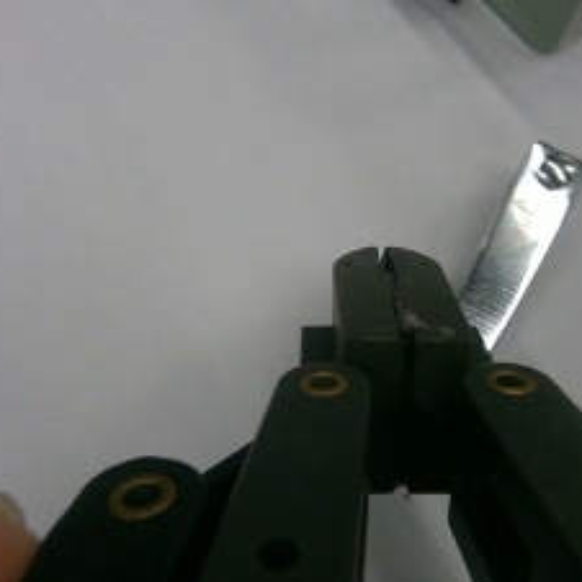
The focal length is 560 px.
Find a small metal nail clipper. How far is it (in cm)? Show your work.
Location: (521, 235)
Endpoints: (489, 232), (542, 258)
Apparent size = √((542 − 489)² + (258 − 232)²) = 59 px
Actual size ≈ 1.2 cm
Distance = focal length × actual size / apparent size = 560 × 1.2 / 59 = 11.4 cm
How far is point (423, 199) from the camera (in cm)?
12.3
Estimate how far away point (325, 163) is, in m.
0.126
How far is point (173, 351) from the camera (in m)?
0.110
